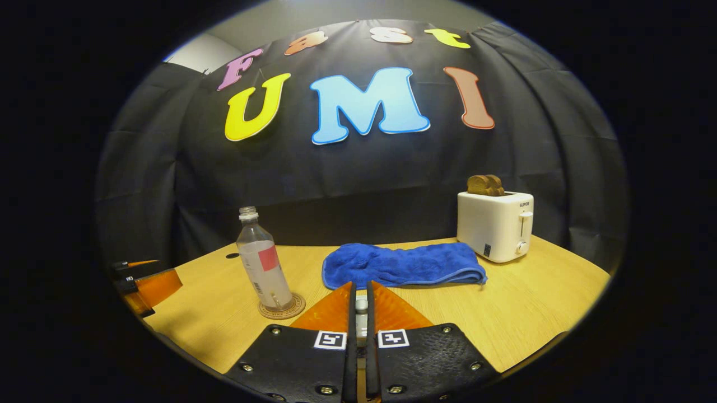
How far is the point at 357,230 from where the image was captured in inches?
22.19

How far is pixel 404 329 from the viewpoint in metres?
0.07

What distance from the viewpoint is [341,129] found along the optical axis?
0.52 metres

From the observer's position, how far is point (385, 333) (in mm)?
63

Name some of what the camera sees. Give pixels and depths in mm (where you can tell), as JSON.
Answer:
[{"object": "wooden table", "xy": [532, 313]}, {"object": "blue towel", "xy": [403, 264], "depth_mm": 344}, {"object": "bottle", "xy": [263, 268], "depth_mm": 204}, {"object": "white toaster", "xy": [496, 224], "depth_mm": 291}]

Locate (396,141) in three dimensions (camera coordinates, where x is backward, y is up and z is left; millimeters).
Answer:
(-506, 220, -112)

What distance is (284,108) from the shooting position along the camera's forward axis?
529 mm

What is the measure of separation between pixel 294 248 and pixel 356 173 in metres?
0.35

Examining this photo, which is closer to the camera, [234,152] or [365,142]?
[365,142]

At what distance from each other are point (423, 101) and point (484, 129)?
0.24m

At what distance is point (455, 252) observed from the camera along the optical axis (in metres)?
0.34

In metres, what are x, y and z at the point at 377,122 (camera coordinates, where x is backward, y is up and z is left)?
(-0.502, 0.293, -0.055)

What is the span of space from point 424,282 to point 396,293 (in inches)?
2.17

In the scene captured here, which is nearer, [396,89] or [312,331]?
[312,331]

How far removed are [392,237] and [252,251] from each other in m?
0.43

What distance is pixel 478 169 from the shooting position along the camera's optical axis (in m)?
0.49

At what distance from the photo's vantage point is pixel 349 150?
52.5 centimetres

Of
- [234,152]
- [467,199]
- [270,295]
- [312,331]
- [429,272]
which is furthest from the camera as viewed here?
[234,152]
